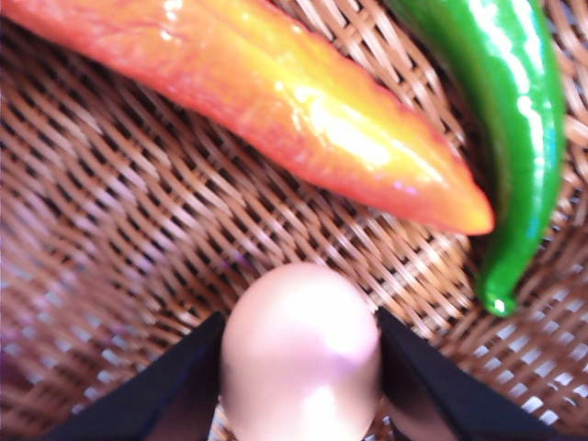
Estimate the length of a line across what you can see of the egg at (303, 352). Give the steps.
Real size: about 3.9 cm
Edges: (221, 352), (379, 352)
Apparent size = 379 - 221 = 158 px
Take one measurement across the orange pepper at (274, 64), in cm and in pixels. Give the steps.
Real size: about 3.0 cm
Edges: (237, 134), (297, 23)
Apparent size = sqrt((297 - 237)^2 + (134 - 23)^2) = 126 px
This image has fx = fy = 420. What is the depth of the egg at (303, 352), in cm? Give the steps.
Distance from the camera = focal length * real size / apparent size = 420 * 3.9 / 158 = 10.4 cm
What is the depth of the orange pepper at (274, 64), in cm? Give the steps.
Distance from the camera = focal length * real size / apparent size = 420 * 3.0 / 126 = 10.0 cm
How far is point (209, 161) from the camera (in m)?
0.13
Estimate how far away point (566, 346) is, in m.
0.13
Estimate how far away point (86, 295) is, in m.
0.13
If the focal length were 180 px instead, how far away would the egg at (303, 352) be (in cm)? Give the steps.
Distance from the camera = focal length * real size / apparent size = 180 * 3.9 / 158 = 4.4 cm
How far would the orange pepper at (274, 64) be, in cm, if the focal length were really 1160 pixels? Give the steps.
Distance from the camera = focal length * real size / apparent size = 1160 * 3.0 / 126 = 27.6 cm
